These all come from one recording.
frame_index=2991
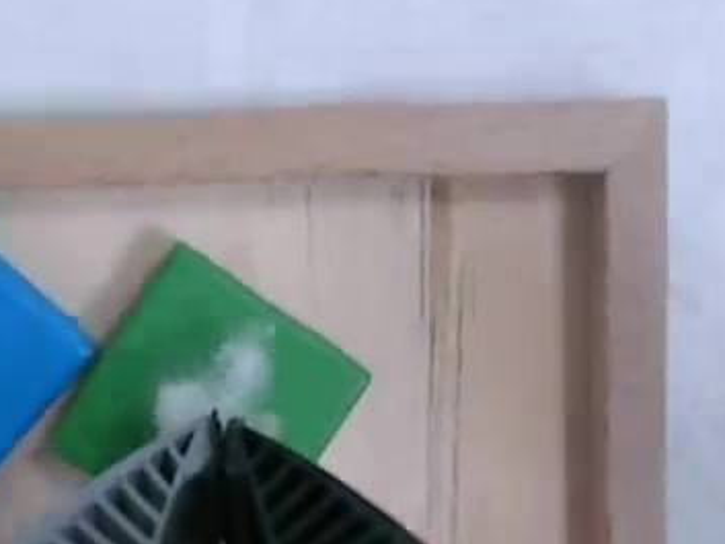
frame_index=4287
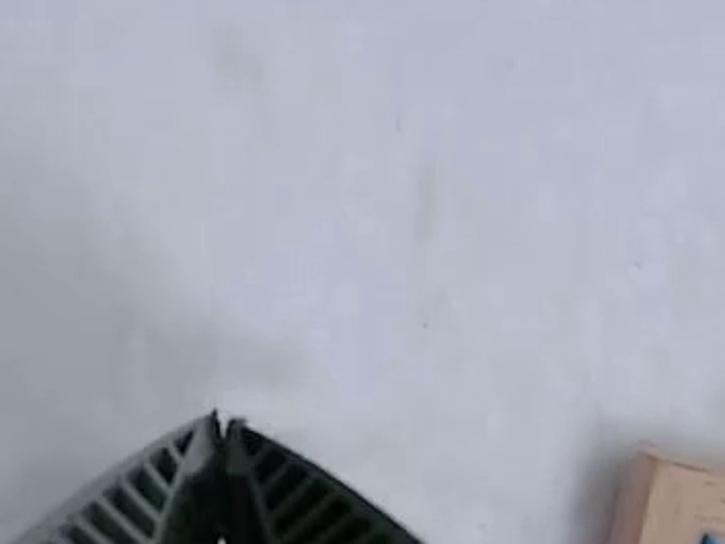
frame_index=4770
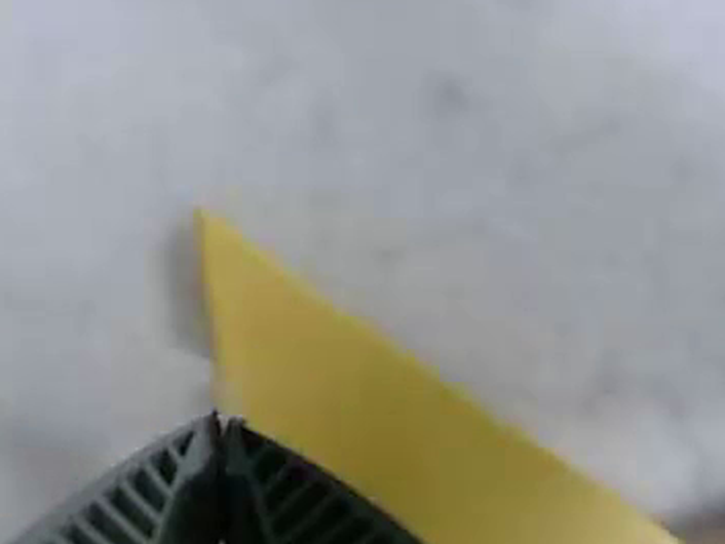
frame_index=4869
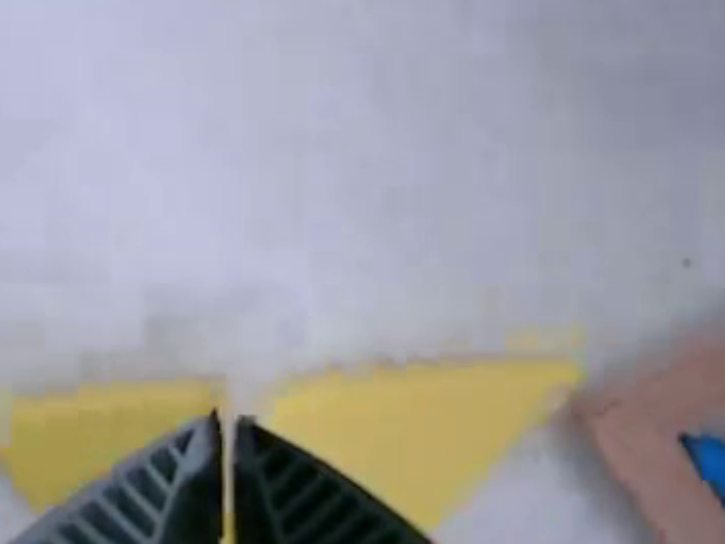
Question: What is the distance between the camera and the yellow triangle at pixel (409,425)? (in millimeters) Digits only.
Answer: 143

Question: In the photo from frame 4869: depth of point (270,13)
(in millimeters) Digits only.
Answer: 125

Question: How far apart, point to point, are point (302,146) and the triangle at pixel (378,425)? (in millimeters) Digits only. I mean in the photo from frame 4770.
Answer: 44

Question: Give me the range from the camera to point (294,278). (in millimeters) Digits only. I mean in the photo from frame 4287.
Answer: 140

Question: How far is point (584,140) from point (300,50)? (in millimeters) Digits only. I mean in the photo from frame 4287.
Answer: 45

